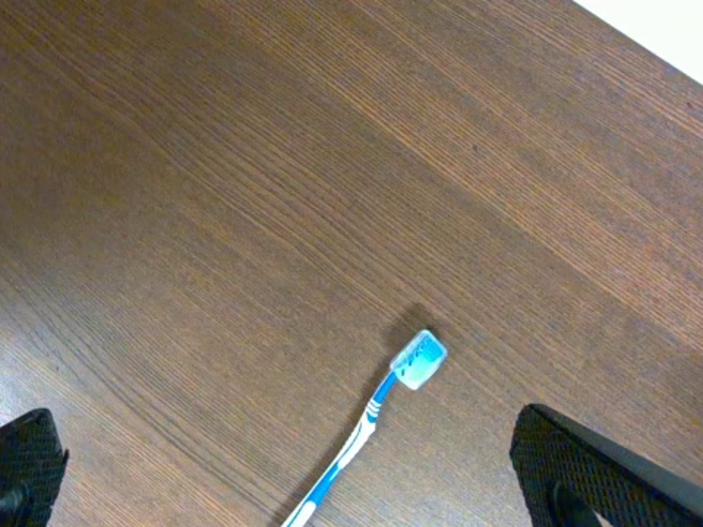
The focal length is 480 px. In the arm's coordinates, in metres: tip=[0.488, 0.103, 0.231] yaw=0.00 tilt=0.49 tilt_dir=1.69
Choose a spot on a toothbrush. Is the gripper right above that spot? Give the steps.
Toothbrush: pixel (413, 366)
Going straight down, the gripper lands at: (311, 323)
Offset right in the picture ≈ 0.069 m
Offset up in the picture ≈ -0.026 m
Picture right, in the arm's axes = (cos(yaw), sin(yaw)) = (cos(0.00), sin(0.00)) = (1.000, 0.000)
Picture up, in the arm's axes = (-sin(yaw), cos(yaw)) = (0.000, 1.000)
Move = offset right × picture right + offset up × picture up = 0.069 × (1.000, 0.000) + (-0.026) × (0.000, 1.000) = (0.069, -0.026) m
New position = tip + move = (0.488, 0.103) + (0.069, -0.026) = (0.557, 0.077) m
Length of the move = √(0.069² + (-0.026)²) = 0.074 m
Lined up (within 0.02 m)? 0.074 ≥ 0.02, so no
